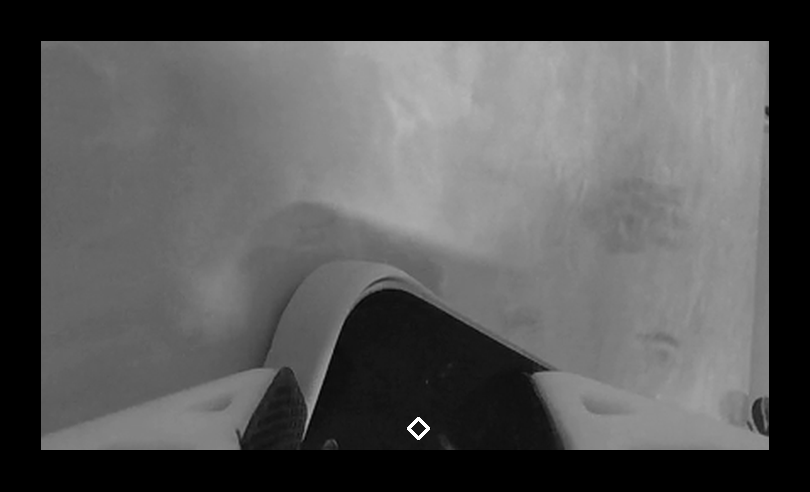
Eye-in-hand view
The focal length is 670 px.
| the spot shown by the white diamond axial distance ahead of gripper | 0.007 metres |
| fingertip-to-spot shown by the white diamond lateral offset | right by 0.002 metres |
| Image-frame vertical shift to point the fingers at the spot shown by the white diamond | down |
